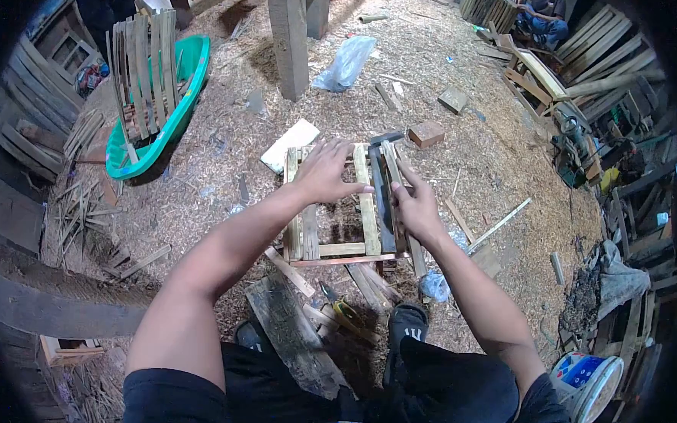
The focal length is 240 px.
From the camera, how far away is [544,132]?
0.812 m

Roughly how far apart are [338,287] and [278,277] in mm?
165

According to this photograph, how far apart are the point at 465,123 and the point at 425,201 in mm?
704

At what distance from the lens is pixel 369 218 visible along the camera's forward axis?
0.436 meters

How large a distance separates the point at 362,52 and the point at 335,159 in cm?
52.3

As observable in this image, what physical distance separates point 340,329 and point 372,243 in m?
0.309

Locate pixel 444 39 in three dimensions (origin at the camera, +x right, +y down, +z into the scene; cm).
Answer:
(66.5, -107.0, 104.6)

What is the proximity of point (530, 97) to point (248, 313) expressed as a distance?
1.685 m

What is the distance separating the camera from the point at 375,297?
601 mm

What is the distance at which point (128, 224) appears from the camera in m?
0.577

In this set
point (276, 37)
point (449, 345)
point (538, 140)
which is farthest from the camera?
point (538, 140)

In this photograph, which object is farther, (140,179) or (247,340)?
(140,179)

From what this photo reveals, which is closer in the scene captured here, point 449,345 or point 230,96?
point 449,345

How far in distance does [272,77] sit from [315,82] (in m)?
0.171

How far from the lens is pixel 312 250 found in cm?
41.1

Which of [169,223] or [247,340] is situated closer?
[247,340]

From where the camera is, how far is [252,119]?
0.723 meters

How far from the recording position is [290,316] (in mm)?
534

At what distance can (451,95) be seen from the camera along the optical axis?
0.842 metres

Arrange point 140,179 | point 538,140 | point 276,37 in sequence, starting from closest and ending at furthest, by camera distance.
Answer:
point 276,37
point 140,179
point 538,140

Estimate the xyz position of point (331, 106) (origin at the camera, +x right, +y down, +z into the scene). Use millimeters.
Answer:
(-22, -370, 766)

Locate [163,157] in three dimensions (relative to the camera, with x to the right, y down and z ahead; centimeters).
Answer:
(-60.8, -19.1, 63.1)

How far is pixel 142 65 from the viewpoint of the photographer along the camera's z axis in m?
0.375
